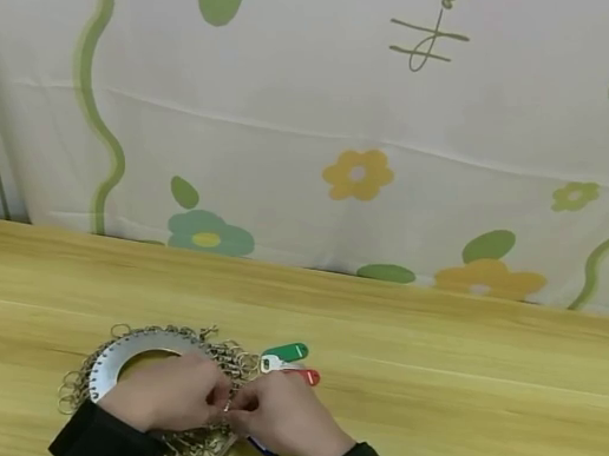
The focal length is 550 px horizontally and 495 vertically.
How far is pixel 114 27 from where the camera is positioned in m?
0.53

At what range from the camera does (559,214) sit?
2.136 feet

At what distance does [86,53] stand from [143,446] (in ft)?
1.40

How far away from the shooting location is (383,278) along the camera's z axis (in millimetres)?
758

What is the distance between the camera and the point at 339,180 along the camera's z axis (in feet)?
2.12

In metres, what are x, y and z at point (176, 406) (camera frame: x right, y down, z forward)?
(-0.103, 0.160, 0.423)

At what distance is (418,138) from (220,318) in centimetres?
32.0

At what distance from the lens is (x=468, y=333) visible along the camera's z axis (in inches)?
27.60

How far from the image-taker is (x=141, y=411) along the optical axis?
1.319 ft

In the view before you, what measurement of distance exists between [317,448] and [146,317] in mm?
305

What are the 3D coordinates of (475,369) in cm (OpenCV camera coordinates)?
(20.2, 18.7, 65.4)

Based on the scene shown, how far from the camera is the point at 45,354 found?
564mm

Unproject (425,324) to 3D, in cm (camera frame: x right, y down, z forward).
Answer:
(15.3, 13.8, 70.5)

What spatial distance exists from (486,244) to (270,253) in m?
0.27

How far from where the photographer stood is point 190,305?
0.67 metres

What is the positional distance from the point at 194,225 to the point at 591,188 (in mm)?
455

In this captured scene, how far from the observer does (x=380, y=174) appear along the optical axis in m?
0.63
